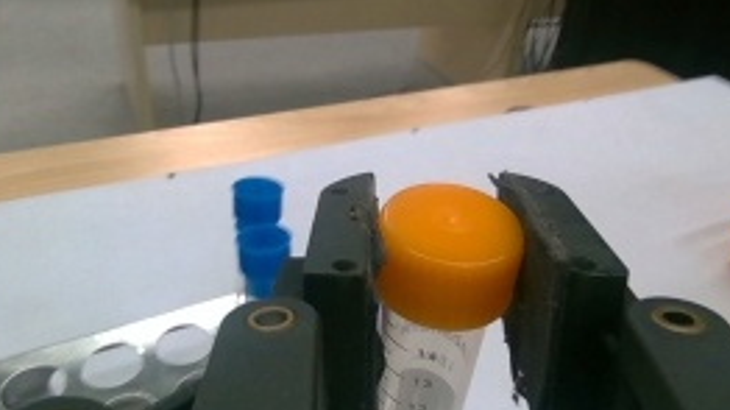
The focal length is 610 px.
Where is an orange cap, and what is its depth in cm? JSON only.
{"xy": [452, 232], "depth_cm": 9.8}
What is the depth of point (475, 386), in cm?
29.5
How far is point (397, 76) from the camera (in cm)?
226.1
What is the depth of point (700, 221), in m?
0.433
